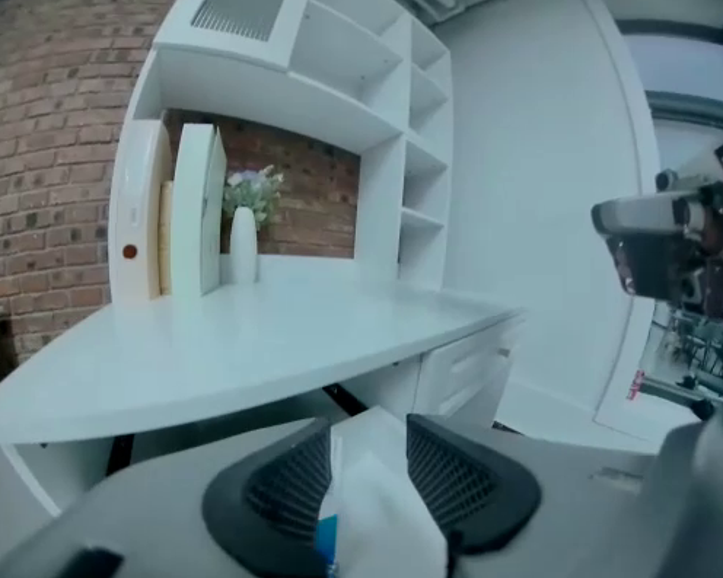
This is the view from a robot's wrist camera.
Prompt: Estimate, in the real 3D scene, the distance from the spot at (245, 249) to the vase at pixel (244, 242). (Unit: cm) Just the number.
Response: 2

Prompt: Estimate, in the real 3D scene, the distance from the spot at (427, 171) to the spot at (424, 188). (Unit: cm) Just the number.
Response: 8

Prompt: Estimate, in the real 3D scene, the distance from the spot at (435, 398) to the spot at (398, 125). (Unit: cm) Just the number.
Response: 76

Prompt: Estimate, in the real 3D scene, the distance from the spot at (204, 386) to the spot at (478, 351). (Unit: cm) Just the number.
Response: 38

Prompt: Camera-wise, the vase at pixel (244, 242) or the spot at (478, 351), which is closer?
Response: spot at (478, 351)

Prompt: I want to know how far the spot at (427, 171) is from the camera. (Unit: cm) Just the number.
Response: 88

